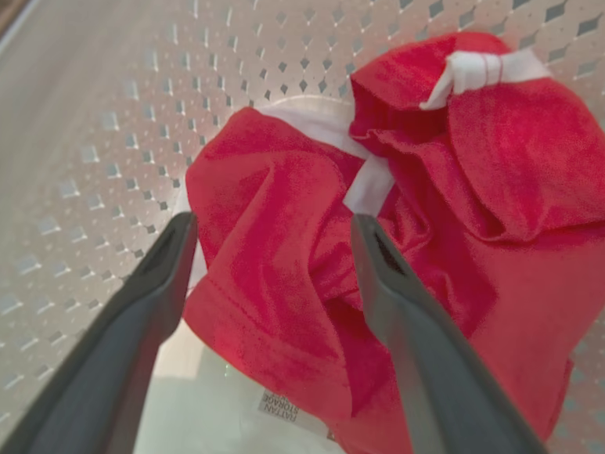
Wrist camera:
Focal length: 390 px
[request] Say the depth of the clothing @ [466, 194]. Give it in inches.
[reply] around 6.2 inches
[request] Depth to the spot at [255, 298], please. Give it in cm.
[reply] around 15.5 centimeters
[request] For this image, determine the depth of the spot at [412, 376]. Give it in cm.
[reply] around 7.4 centimeters
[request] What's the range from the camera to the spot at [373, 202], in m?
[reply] around 0.192 meters
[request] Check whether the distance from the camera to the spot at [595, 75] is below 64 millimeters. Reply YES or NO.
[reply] NO
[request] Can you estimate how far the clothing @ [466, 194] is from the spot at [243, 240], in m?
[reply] around 0.091 meters
